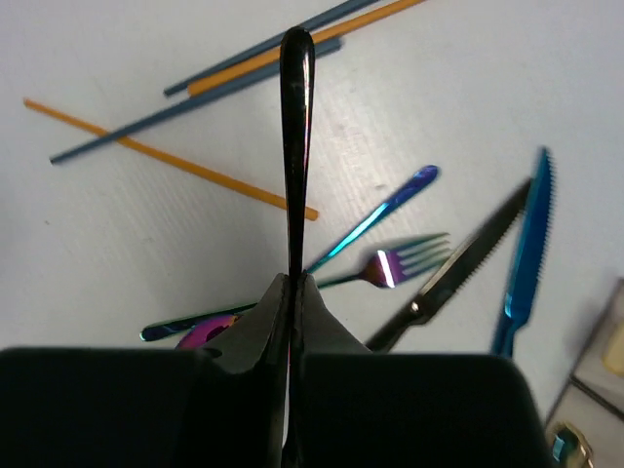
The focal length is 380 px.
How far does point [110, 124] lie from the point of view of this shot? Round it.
Maybe 23 cm.
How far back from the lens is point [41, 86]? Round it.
Close to 23 cm.
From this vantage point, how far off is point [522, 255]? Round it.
The camera is 25 cm from point [522, 255].
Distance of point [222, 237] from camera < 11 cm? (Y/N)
N
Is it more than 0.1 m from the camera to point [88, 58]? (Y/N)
Y
